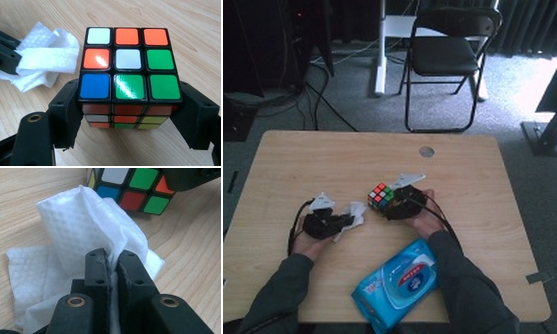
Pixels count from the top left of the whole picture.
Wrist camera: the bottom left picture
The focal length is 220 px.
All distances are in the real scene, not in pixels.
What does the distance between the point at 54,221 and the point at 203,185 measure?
203mm

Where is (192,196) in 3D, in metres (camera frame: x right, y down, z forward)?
(0.080, -0.053, 0.225)

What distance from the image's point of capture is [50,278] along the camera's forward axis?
10.5cm

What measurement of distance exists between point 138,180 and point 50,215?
0.072 metres

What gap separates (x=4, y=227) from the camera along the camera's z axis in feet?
0.435

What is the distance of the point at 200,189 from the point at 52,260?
18.8cm

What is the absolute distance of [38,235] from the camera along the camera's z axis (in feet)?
0.449

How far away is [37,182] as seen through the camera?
16.8 cm

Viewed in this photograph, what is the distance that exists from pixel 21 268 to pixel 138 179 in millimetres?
90

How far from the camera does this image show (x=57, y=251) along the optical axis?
101 millimetres

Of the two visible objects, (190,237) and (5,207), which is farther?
(190,237)

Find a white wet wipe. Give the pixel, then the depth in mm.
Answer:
(87, 227), 94 mm

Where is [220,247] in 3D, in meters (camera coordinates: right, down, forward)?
(0.090, -0.003, 0.189)

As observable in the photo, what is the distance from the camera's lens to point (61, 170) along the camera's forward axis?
186mm

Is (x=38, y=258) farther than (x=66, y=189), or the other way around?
(x=66, y=189)

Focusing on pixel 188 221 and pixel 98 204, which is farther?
pixel 188 221

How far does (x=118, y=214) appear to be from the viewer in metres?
0.102

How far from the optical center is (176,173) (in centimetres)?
13.3
